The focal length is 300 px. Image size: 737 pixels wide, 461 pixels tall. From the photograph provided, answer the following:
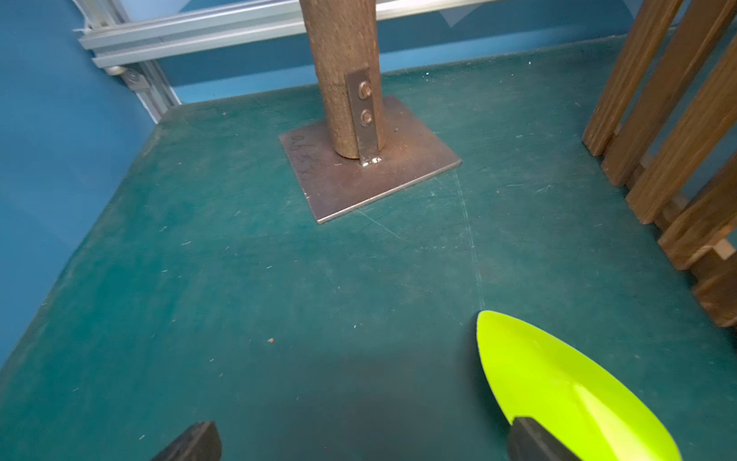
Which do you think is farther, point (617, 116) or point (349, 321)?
point (617, 116)

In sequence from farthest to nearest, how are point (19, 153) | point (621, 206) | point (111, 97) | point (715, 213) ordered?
1. point (111, 97)
2. point (19, 153)
3. point (621, 206)
4. point (715, 213)

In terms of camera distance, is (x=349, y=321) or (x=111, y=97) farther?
(x=111, y=97)

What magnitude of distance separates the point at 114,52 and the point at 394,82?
1.090 feet

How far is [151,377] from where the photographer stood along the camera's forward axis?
0.187m

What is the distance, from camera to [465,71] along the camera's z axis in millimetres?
368

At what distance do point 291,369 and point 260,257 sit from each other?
0.090m

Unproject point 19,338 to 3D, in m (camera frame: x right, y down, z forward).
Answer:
(-0.273, 0.079, 0.230)

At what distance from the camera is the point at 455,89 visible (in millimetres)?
346

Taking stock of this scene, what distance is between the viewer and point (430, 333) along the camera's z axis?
0.603ft

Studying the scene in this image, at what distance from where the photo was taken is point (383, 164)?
281mm

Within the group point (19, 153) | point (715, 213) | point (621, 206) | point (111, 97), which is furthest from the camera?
point (111, 97)

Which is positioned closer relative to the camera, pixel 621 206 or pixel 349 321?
pixel 349 321

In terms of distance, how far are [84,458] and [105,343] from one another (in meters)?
0.069

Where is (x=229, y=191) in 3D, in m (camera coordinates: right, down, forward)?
(-0.133, -0.034, 0.291)

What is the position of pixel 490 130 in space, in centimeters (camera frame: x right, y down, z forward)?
(11.6, -8.8, 29.5)

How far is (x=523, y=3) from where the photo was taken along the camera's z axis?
1.193 ft

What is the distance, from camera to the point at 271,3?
0.340m

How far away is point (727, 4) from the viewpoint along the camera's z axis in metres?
0.154

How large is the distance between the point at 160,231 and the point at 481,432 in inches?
11.29

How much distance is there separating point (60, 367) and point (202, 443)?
20.7 cm

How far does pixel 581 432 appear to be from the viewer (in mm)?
124

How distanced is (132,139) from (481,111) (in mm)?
424
